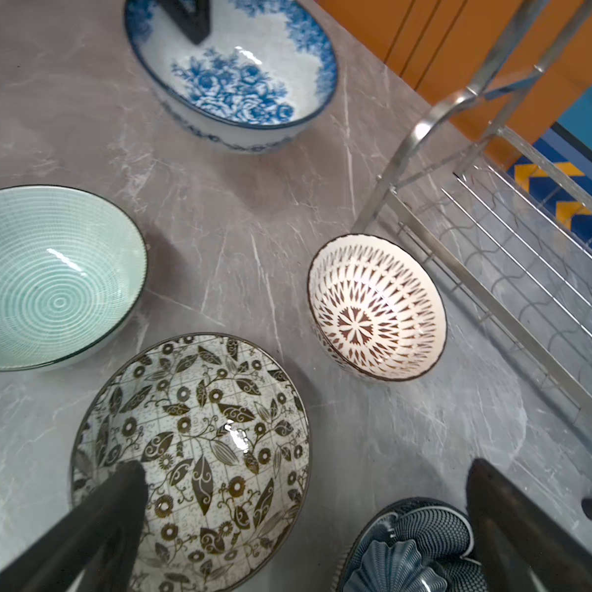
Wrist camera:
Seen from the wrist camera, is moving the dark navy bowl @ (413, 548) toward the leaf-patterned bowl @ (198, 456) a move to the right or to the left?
left
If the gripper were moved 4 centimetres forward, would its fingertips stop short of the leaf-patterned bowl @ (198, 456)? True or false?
true
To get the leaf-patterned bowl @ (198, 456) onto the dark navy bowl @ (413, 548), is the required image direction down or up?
down
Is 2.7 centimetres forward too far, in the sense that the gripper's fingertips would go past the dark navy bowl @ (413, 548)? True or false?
false
